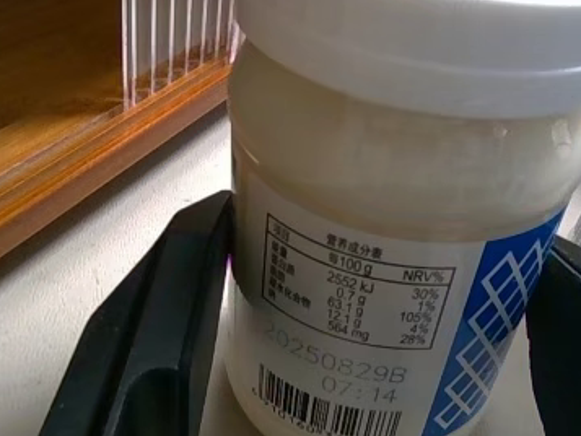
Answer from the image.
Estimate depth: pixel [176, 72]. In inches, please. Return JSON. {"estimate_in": 7.6}
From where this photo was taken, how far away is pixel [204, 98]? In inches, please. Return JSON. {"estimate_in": 7.9}
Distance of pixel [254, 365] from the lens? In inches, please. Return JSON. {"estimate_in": 4.3}
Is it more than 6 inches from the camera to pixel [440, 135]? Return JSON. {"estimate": false}
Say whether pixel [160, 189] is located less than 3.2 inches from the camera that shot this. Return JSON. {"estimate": false}
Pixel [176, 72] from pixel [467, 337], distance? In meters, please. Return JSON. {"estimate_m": 0.133}
